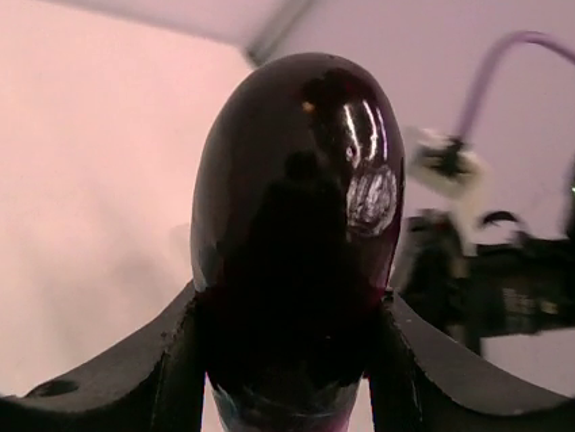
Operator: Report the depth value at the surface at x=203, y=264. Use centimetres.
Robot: It's roughly 11.4 cm from the lens.
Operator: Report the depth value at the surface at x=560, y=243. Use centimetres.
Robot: It's roughly 30.7 cm from the lens.
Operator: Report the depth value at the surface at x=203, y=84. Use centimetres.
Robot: It's roughly 79.6 cm from the lens.
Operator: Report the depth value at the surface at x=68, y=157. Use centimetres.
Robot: It's roughly 53.3 cm from the lens.
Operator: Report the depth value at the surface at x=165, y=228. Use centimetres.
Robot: It's roughly 56.4 cm from the lens.
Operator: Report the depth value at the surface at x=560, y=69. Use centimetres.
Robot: It's roughly 75.6 cm from the lens.
